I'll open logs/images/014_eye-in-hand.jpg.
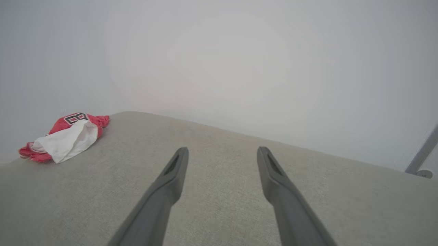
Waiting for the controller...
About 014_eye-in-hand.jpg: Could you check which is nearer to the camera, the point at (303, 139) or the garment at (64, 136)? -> the garment at (64, 136)
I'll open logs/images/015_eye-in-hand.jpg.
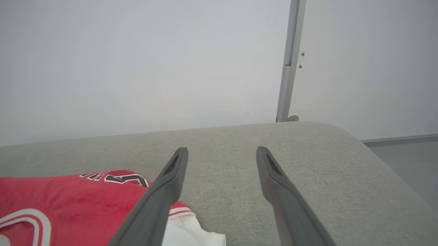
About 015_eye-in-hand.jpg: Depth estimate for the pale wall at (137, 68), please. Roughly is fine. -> 50cm
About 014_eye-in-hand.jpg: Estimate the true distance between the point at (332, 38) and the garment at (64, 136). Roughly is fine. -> 70cm
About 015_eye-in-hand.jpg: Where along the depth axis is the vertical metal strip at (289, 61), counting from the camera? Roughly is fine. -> 56cm
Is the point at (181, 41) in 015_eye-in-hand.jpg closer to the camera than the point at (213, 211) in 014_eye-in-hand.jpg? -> no
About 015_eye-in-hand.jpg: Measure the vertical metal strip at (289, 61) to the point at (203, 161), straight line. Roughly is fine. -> 45cm
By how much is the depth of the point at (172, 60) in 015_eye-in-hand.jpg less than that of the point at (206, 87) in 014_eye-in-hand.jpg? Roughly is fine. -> 13cm
